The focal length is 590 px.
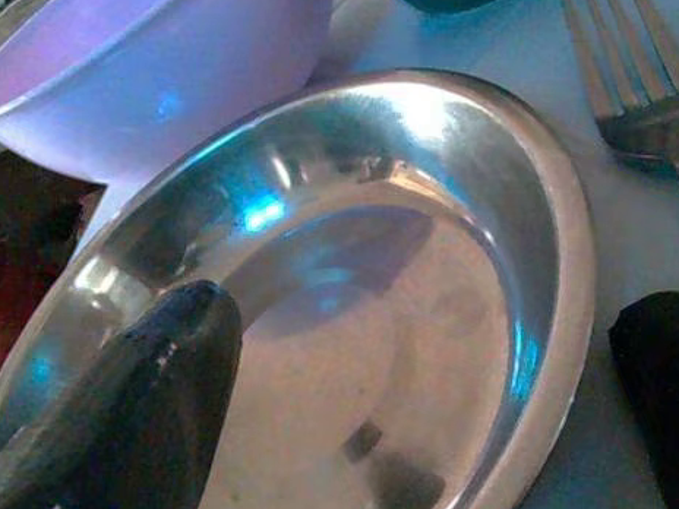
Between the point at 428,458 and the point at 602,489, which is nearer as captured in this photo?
the point at 602,489

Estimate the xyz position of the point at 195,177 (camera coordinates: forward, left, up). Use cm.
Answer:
(17.9, 4.2, 2.2)

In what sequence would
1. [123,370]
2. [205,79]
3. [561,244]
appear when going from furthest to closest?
[205,79], [561,244], [123,370]

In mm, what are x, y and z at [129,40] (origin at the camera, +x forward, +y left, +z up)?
(158, 53, 55)

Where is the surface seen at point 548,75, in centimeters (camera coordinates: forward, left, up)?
(15.4, -5.5, 4.7)

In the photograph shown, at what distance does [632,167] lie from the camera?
0.400 ft

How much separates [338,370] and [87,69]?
4.01 inches

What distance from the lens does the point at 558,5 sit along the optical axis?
16.9 centimetres

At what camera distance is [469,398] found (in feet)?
0.368

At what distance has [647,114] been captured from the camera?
121 mm

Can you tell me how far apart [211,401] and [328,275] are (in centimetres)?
7.7

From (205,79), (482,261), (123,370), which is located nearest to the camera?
(123,370)

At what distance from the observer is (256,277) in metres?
0.174

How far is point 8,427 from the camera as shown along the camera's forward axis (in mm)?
159

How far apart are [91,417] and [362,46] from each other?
18.8 cm

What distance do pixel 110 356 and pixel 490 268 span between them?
7.9cm

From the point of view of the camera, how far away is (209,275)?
18.1cm

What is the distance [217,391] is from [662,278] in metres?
0.080

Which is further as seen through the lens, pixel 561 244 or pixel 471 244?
pixel 471 244

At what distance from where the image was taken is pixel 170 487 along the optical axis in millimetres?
73

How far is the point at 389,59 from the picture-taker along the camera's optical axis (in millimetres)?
207

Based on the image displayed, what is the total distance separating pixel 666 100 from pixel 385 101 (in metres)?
0.063
